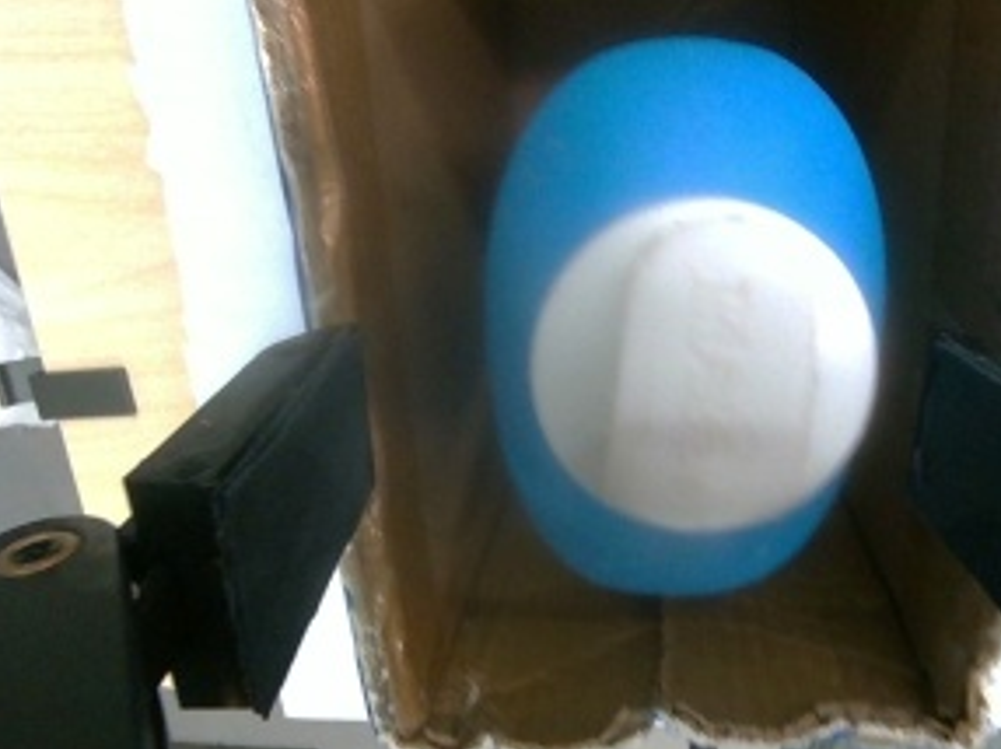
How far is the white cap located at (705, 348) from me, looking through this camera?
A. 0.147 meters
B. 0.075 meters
B.
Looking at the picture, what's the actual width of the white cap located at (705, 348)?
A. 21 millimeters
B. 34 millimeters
B.
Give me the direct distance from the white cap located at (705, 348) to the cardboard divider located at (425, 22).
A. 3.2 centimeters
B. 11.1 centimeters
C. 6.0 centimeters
B.
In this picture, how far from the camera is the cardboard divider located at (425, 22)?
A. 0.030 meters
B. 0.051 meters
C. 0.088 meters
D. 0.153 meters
D.
